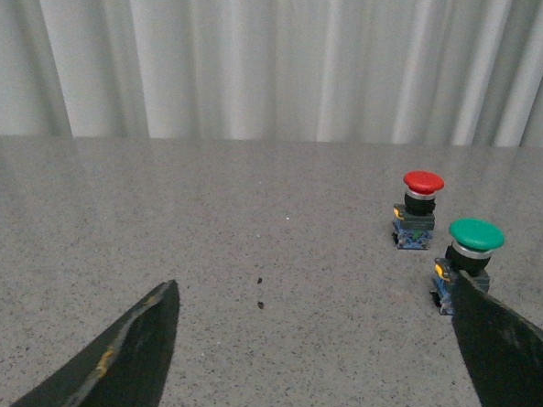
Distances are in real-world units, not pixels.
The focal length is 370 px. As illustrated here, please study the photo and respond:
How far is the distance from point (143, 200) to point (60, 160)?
0.712 feet

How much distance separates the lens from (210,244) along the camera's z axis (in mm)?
387

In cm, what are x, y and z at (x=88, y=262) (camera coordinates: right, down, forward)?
(-18.0, 5.8, 35.9)

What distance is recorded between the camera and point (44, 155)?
0.60 metres

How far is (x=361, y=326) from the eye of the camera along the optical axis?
29.0 centimetres

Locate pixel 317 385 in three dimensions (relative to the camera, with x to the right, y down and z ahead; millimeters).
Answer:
(31, 123, 243)

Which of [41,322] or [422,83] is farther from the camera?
[422,83]

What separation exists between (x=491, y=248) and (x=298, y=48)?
0.49m

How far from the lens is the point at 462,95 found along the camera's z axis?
65.5cm

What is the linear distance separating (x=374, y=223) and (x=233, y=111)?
368 mm

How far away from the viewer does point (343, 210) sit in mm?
455

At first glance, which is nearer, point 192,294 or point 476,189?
point 192,294

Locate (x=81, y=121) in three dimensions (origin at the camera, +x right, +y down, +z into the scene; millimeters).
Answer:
(-357, -154, 688)

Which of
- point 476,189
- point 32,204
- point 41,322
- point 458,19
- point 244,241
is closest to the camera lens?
point 41,322

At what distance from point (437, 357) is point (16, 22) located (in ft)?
2.60

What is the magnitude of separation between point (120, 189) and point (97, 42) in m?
0.32

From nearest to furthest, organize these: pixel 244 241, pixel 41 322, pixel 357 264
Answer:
pixel 41 322 → pixel 357 264 → pixel 244 241

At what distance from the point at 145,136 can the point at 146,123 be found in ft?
0.09

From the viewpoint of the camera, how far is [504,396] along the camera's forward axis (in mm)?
78

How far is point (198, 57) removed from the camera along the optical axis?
2.157 feet

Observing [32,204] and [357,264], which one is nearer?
[357,264]

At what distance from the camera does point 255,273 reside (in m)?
0.34

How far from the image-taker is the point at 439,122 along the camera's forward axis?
68.4cm
